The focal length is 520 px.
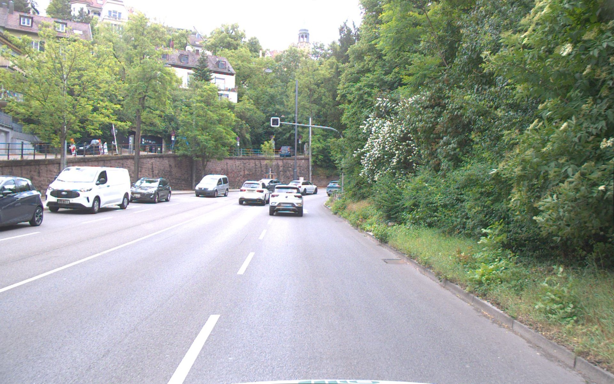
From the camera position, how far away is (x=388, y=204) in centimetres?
1807

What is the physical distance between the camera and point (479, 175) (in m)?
10.00

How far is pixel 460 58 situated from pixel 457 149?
102 inches

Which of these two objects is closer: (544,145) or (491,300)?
(544,145)

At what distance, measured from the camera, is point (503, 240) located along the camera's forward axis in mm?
8306

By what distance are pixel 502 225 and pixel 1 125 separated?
146ft

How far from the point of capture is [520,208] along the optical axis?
27.5ft

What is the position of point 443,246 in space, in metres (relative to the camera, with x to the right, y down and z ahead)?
(2.76, 1.16, 10.89)

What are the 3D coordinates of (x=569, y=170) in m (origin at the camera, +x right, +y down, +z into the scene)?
(2.77, -0.19, 5.54)

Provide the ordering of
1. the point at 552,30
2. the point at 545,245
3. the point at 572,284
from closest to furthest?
the point at 552,30 < the point at 572,284 < the point at 545,245

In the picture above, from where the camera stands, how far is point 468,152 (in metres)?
13.5

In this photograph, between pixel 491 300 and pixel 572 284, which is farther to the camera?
pixel 491 300

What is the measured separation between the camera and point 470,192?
10.9m

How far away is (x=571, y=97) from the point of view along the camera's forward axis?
599 centimetres

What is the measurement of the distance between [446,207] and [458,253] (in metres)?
3.58

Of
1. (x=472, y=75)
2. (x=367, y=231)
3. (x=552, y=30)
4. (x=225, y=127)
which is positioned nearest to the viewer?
(x=552, y=30)

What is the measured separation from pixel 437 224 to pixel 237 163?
51037 millimetres

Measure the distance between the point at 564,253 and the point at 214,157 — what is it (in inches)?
2127

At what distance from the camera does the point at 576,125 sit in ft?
17.9

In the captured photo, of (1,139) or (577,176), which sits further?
(1,139)

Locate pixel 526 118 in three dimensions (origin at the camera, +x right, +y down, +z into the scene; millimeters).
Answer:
(3010, -937, 7249)

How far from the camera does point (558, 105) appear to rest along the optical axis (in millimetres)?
5701

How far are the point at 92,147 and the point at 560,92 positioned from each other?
4874cm
